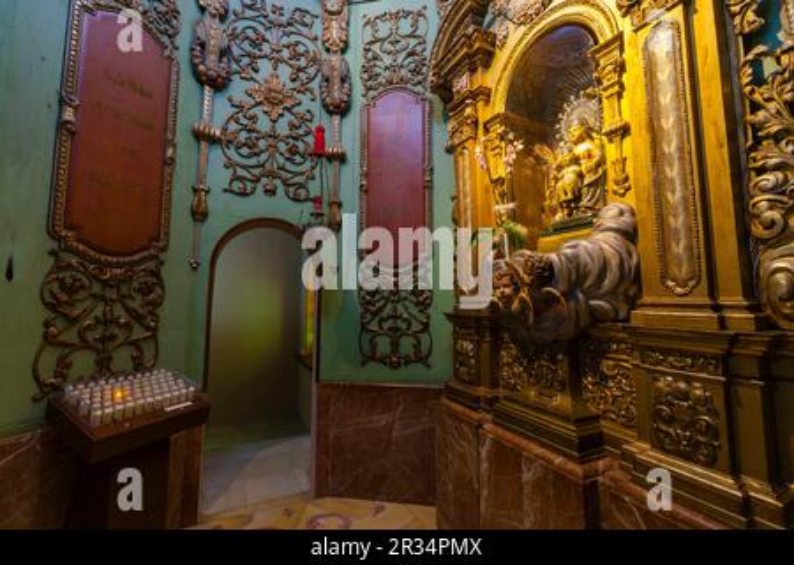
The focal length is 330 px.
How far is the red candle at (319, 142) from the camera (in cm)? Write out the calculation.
Edges: (319, 125), (319, 156)
Physical size ≈ 32.8 cm
Size in the image = 156 - 125 = 31 px
Depth = focal length × physical size / size in the image = 330 × 32.8 / 31 = 349.2 cm
